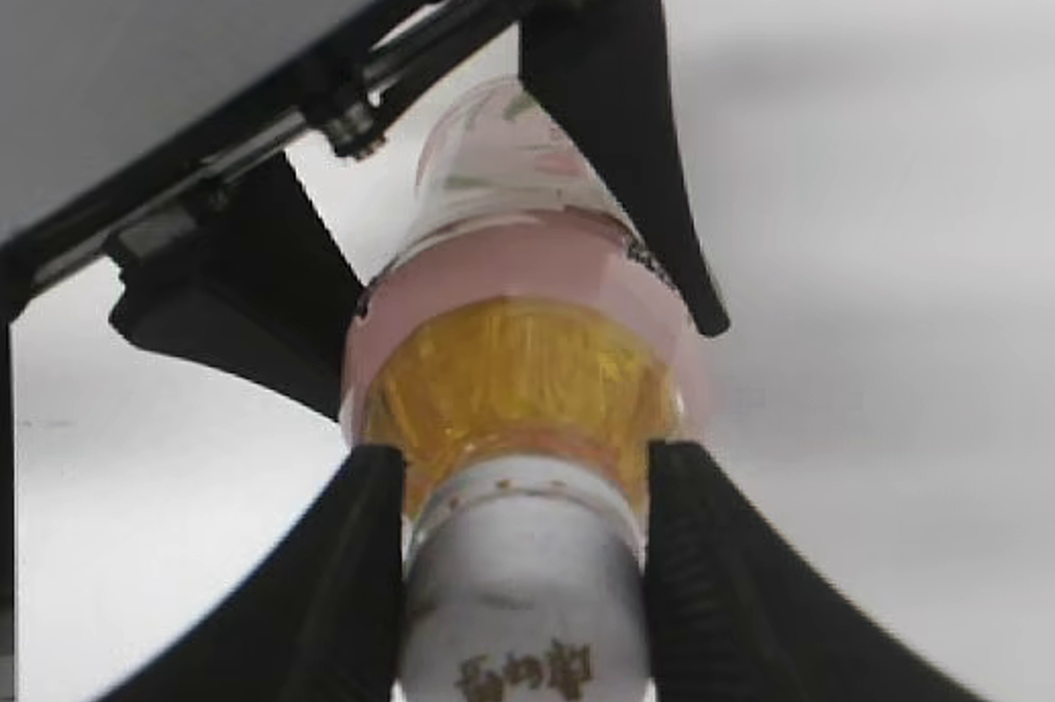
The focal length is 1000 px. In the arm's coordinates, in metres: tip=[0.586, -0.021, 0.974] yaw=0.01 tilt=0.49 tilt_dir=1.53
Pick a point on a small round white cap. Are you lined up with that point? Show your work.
Small round white cap: at (519, 625)
Where the gripper would land: (529, 521)
Offset right in the picture: about -0.002 m
Offset up in the picture: about -0.007 m
Picture right, in the arm's axes = (cos(yaw), sin(yaw)) = (cos(0.01), sin(0.01)) = (1.000, 0.010)
Picture up, in the arm's axes = (-sin(yaw), cos(yaw)) = (-0.010, 1.000)
Move = offset right * picture right + offset up * picture up = -0.002 * (1.000, 0.010) + (-0.007) * (-0.010, 1.000) = (-0.002, -0.007) m
New position = tip + move = (0.586, -0.021) + (-0.002, -0.007) = (0.584, -0.028) m
Length of the move = sqrt((-0.002)^2 + (-0.007)^2) = 0.007 m
Lined up (within 0.02 m)? 0.007 < 0.02, so yes
